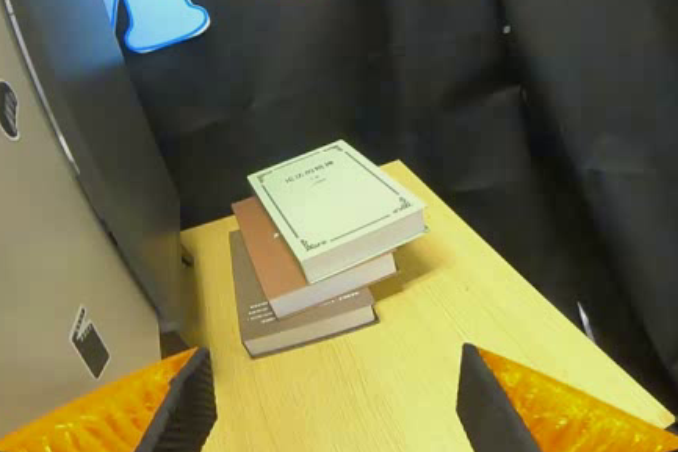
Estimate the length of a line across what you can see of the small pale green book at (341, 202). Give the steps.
True size: about 13.1 cm
Edges: (278, 230), (391, 181)
Size in the image = sqrt((391 - 278)^2 + (230 - 181)^2) = 123 px
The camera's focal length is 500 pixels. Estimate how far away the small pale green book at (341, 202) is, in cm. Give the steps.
Depth = focal length * true size / size in the image = 500 * 13.1 / 123 = 53.3 cm
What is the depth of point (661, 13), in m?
0.502
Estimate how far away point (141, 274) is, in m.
0.364
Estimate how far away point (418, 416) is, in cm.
36.3
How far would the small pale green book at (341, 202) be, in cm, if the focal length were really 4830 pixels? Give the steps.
Depth = focal length * true size / size in the image = 4830 * 13.1 / 123 = 514.4 cm
